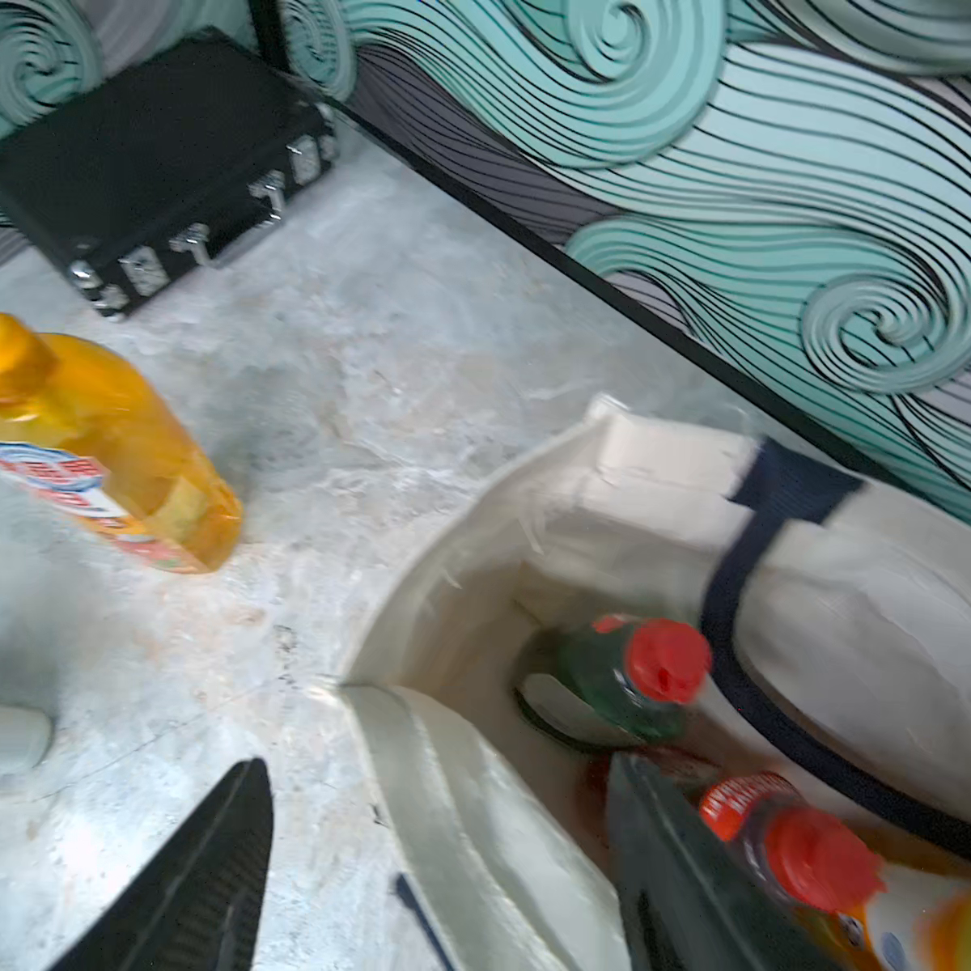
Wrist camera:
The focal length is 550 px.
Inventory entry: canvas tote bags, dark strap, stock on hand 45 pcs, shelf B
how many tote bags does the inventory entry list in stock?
45 pcs
The black hard case at pixel (x=157, y=159) is how far from the camera, in cm? Just the number.
52.7
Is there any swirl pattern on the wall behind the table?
Yes, the wall has a swirling line pattern.
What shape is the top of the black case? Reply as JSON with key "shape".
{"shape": "rectangular"}
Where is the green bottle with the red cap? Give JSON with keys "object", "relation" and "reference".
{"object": "green bottle with red cap", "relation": "in", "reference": "cream fabric bag"}
I'm about to grab the black hard case at pixel (x=157, y=159). How wide is it, in cm? Just the number.
29.8
